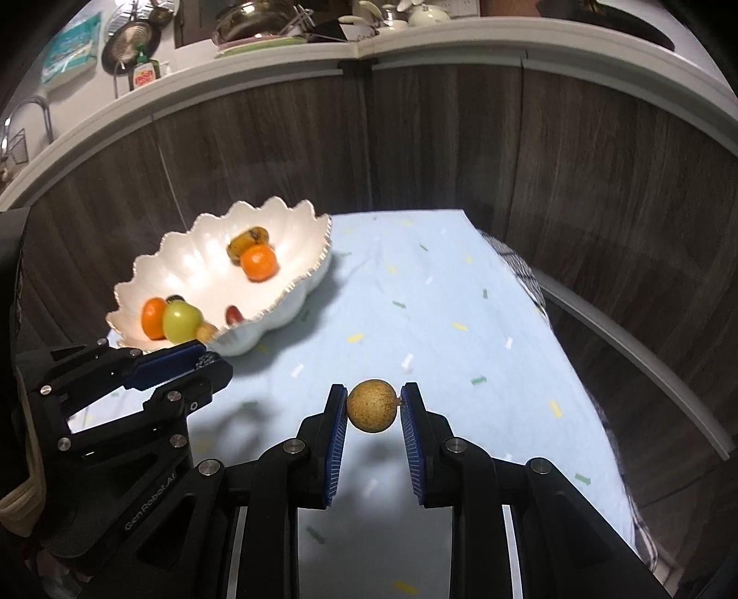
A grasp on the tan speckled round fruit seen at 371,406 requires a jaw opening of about 21 mm.
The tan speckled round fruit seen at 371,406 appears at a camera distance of 106 mm.
